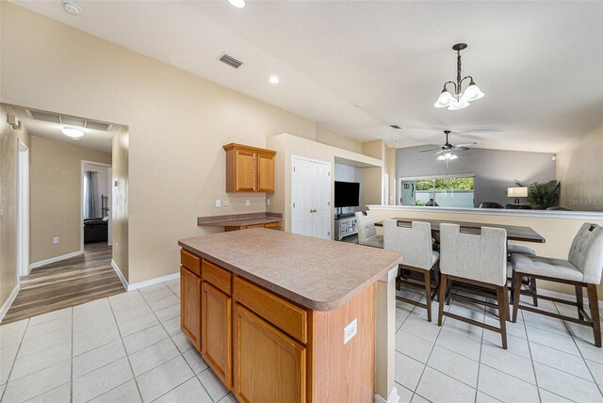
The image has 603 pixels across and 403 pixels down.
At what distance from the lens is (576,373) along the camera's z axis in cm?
163

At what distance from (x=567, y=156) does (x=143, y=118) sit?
8.47 metres

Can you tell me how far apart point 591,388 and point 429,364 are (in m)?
0.98

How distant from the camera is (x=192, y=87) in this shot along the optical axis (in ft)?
11.8

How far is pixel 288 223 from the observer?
4395 millimetres

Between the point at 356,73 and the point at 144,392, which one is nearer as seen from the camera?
the point at 144,392

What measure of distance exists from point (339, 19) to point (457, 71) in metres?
1.48

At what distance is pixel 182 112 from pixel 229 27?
1529 millimetres

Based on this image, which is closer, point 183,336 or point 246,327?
point 246,327

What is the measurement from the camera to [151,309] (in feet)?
8.44

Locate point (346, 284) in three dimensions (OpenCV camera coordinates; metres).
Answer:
(0.20, 0.37, 1.00)

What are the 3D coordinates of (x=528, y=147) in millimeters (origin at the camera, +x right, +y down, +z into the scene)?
(6006, -1436, 5984)

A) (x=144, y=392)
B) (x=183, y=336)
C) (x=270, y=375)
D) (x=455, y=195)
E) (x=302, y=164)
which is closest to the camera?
(x=270, y=375)

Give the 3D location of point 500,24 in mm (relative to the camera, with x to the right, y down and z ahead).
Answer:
(1666, -1477, 1888)

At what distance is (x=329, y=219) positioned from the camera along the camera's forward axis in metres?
5.41

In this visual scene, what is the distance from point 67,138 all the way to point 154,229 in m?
2.97

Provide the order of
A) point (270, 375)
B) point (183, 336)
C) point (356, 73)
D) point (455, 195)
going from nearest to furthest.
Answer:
point (270, 375) → point (183, 336) → point (356, 73) → point (455, 195)

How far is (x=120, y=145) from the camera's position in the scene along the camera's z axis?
11.6 feet

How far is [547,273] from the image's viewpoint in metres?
2.05

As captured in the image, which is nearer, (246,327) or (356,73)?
(246,327)

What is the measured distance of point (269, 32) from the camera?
247 cm

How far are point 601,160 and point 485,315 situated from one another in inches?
137

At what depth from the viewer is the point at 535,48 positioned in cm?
208
